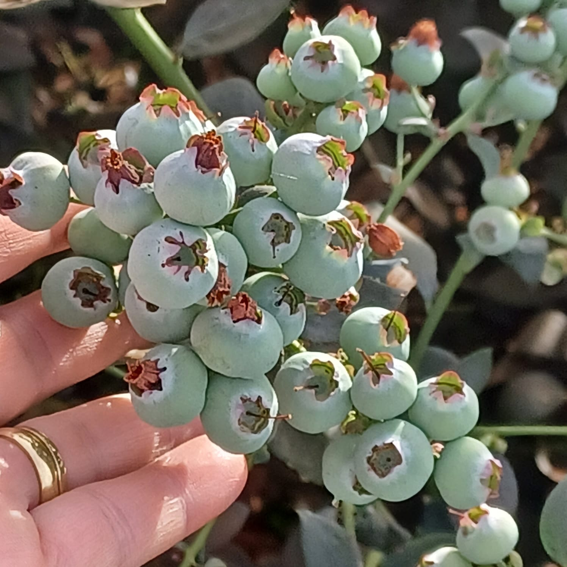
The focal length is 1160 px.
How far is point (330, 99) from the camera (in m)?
0.231
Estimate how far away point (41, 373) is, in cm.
29.2
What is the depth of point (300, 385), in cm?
22.1
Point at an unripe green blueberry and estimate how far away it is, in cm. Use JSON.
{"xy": [196, 182], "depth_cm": 19.1}
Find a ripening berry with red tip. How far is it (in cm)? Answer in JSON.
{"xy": [160, 123], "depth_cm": 20.2}
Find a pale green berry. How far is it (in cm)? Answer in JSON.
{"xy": [168, 386], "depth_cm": 20.6}
